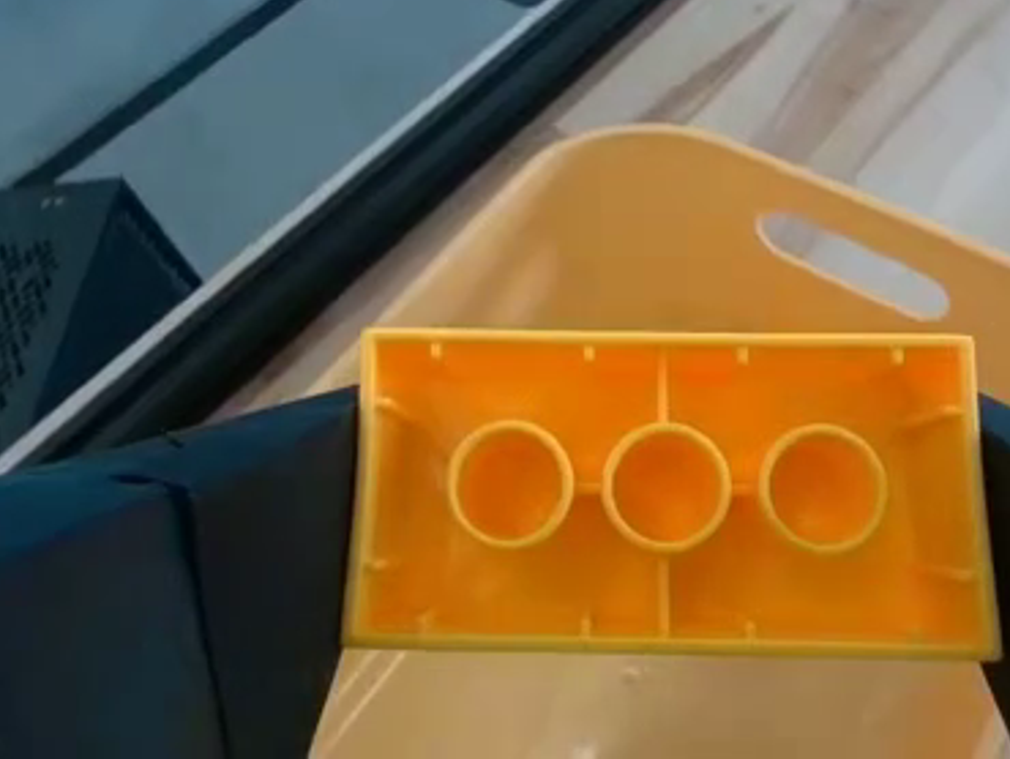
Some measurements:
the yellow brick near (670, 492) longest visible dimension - 2.5 inches
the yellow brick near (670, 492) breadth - 1.2 inches
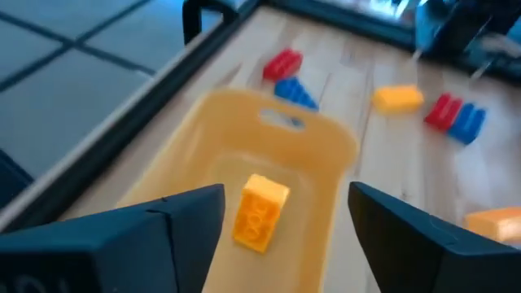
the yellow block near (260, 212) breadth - 1.3 inches
